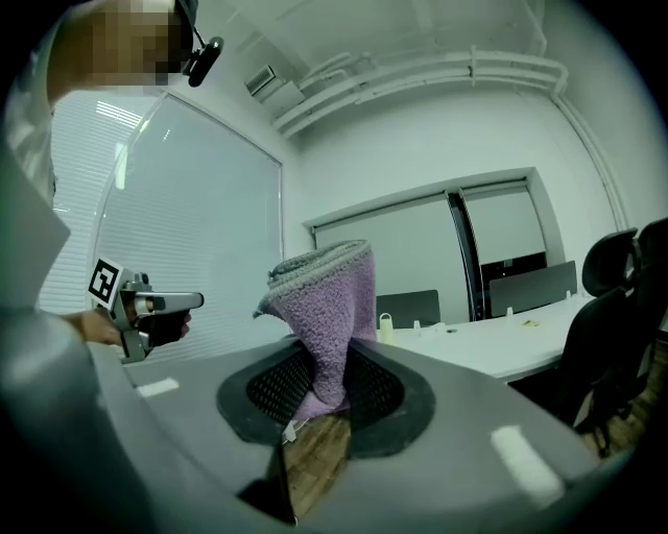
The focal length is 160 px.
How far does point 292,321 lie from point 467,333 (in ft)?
3.517

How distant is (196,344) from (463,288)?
1807 millimetres

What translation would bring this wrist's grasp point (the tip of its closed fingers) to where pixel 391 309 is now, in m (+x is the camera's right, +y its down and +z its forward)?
(0.446, 0.279, 0.977)

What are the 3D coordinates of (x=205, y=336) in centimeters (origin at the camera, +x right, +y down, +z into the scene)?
(-69.7, 40.2, 68.9)

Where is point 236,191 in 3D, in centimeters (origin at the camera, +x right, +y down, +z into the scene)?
(-68.8, -52.4, 98.7)

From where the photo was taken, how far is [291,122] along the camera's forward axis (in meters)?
1.383

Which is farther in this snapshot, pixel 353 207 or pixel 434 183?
pixel 353 207

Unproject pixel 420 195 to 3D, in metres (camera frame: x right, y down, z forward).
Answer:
(0.757, -0.583, 1.188)

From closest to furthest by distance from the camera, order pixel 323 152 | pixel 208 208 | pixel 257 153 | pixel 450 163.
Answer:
pixel 208 208 < pixel 450 163 < pixel 257 153 < pixel 323 152

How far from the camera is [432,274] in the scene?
3.731 ft

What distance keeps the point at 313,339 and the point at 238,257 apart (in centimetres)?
107.1

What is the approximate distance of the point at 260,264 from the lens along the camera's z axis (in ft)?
3.652

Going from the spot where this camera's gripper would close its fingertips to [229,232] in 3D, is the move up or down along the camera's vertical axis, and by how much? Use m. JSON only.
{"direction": "up", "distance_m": 0.261}

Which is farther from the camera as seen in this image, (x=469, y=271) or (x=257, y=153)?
(x=257, y=153)

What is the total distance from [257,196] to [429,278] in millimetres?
1533

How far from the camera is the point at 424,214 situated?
1.188 m

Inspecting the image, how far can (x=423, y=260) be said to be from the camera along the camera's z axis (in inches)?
46.36

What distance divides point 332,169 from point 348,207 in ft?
1.595

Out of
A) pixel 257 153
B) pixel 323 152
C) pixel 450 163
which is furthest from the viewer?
pixel 323 152

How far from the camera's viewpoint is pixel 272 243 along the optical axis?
49.21 inches

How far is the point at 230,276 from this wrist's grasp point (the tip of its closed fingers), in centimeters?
100.8

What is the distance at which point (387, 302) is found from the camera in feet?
3.612

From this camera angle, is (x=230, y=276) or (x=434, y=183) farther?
(x=434, y=183)

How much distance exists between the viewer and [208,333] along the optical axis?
71.0 cm

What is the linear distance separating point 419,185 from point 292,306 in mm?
1380

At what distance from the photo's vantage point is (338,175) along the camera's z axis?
142.7 centimetres

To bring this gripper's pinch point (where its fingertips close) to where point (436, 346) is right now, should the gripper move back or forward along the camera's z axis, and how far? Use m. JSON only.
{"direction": "forward", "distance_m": 0.560}
